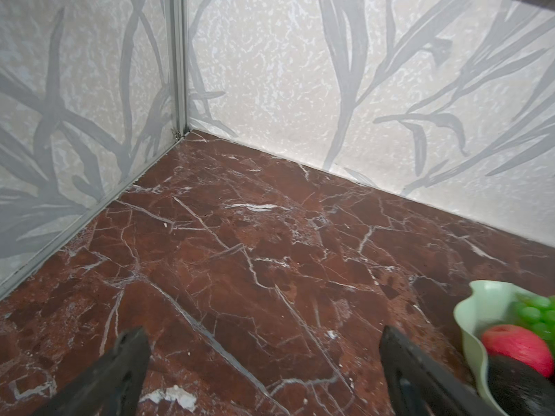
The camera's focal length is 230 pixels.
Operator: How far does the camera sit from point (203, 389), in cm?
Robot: It's about 23.2 cm away.
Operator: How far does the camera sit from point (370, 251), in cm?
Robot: It's about 42.3 cm away.
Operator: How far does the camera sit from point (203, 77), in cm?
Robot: It's about 53.3 cm away.
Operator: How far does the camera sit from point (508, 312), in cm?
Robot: It's about 34.8 cm away.
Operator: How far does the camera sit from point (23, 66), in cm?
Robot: It's about 25.1 cm away.
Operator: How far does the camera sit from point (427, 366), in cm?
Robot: It's about 7.2 cm away.
